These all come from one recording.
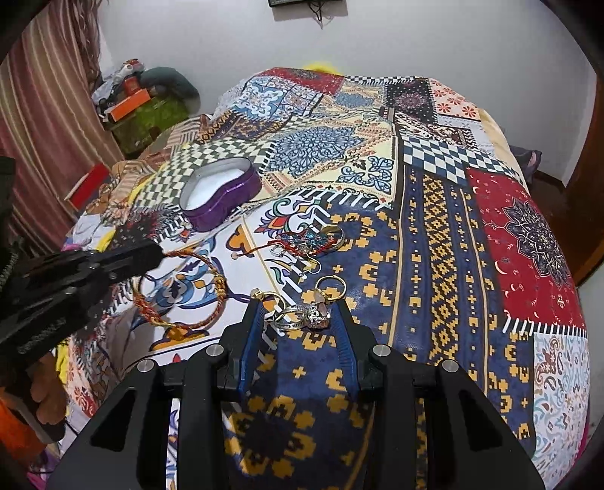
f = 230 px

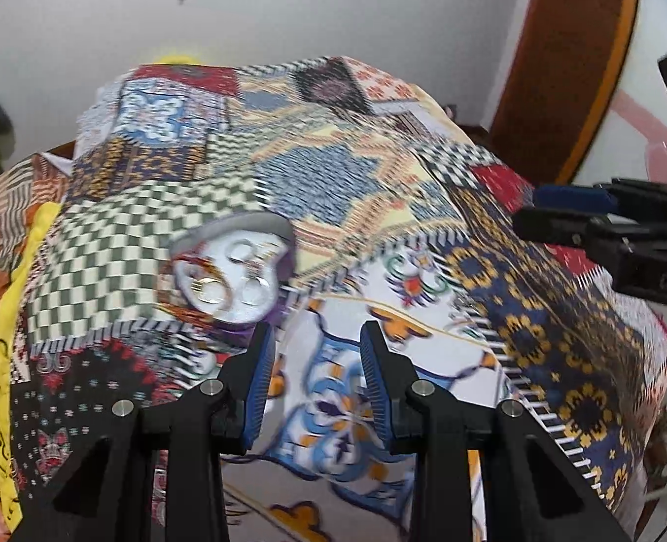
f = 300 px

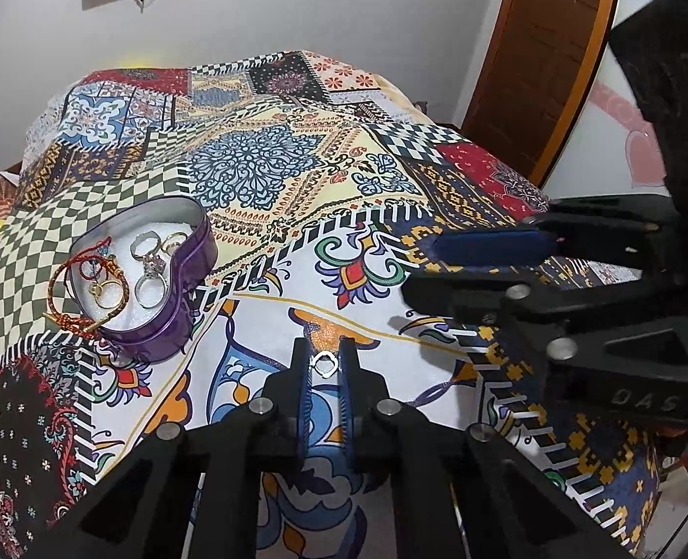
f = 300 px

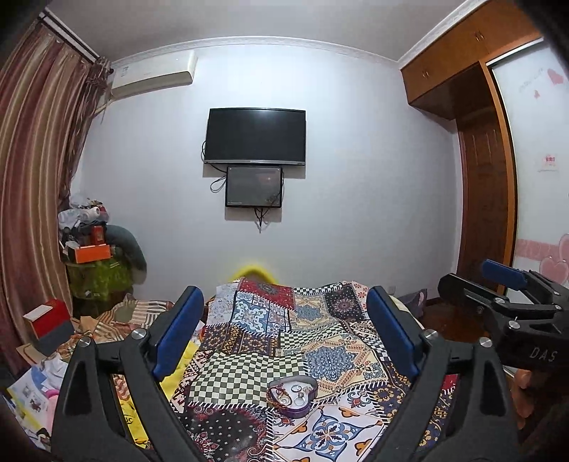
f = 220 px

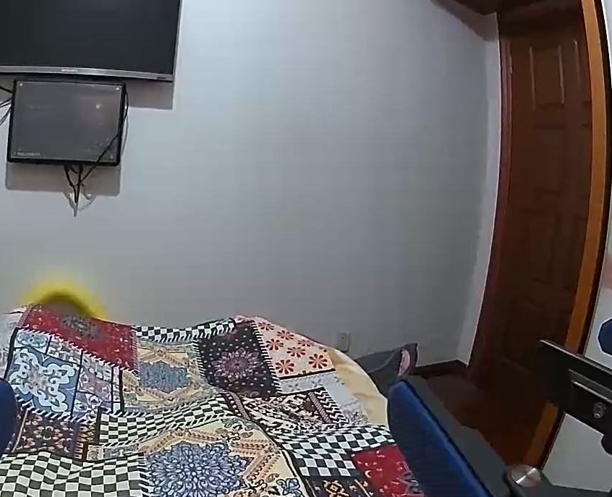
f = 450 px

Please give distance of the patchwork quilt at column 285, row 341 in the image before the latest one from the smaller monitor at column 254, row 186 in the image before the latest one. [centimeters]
110.7
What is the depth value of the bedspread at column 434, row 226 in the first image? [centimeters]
17.5
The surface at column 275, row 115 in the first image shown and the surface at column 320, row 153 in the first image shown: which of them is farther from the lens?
surface at column 275, row 115 in the first image shown
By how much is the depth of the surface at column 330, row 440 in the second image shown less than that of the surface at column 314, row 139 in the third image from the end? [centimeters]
11.7
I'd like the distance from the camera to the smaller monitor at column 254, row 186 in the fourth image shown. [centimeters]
149.2
